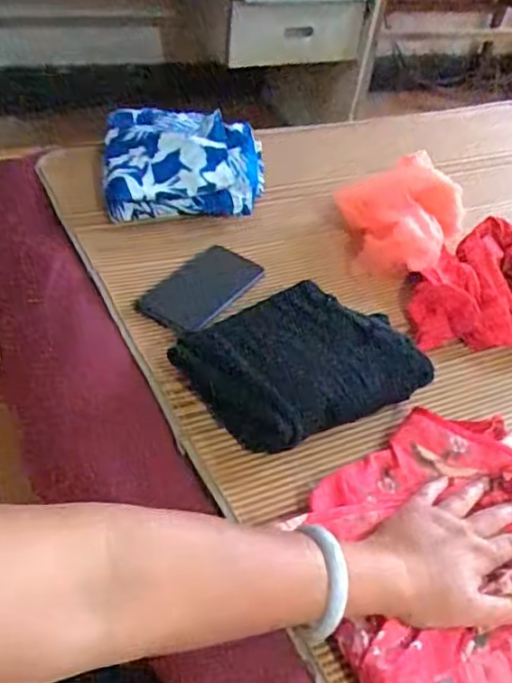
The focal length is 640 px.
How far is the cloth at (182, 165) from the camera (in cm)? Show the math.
Opposite edges: (101, 165), (263, 165)
Physical size ≈ 23.0 cm
Apparent size = 263 - 101 = 162 px
Distance from the camera = focal length × physical size / apparent size = 640 × 23.0 / 162 = 90.9 cm
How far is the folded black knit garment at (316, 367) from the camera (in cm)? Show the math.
Opposite edges: (167, 350), (433, 379)
Physical size ≈ 27.4 cm
Apparent size = √((433 - 167)² + (379 - 350)²) = 268 px
Distance from the camera = focal length × physical size / apparent size = 640 × 27.4 / 268 = 65.4 cm
